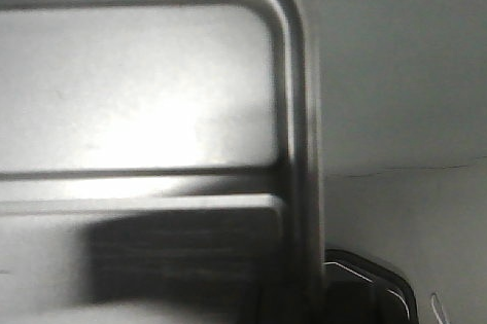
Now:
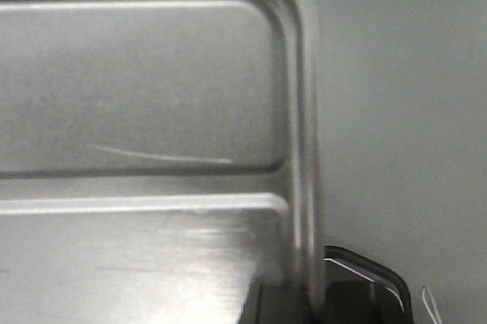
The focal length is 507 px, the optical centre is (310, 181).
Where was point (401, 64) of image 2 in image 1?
[407, 66]
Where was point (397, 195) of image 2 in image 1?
[404, 200]
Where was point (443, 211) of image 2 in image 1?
[450, 215]
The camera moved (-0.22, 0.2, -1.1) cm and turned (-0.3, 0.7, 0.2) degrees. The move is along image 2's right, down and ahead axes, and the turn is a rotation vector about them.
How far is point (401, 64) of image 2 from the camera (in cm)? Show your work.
Same point in image 1: (407, 66)
Lens distortion: small
Corrected for the turn = (407, 66) rotated by (0.3, -0.7, -0.2) degrees = (400, 63)
Disparity in x = 400 − 401 = -1 px, too small to triangulate
Depth by eye ≈ 93.4 cm
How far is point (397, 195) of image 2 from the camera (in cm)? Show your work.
Same point in image 1: (404, 200)
Lens distortion: small
Corrected for the turn = (404, 200) rotated by (0.3, -0.7, -0.2) degrees = (398, 197)
Disparity in y = 197 − 195 = 2 px, too small to triangulate
Depth by eye ≈ 97.6 cm
